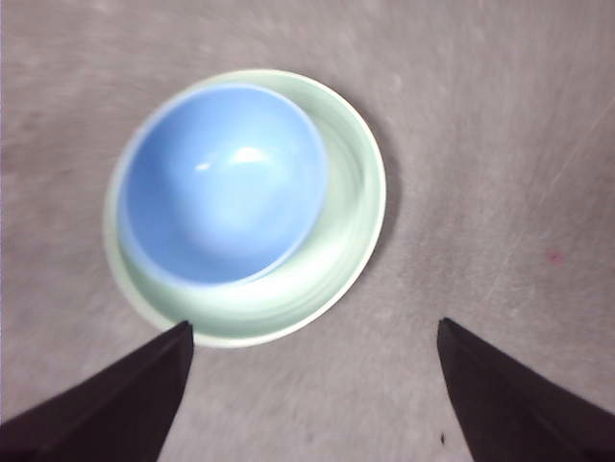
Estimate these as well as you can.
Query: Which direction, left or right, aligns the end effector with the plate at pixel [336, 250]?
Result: right
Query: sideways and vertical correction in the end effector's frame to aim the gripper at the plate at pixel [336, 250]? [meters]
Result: right by 0.014 and down by 0.051
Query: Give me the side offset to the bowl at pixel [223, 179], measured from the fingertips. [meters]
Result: left by 0.071
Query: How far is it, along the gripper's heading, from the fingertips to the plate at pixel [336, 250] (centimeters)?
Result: 17.1
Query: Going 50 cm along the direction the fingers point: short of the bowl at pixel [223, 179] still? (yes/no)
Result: No
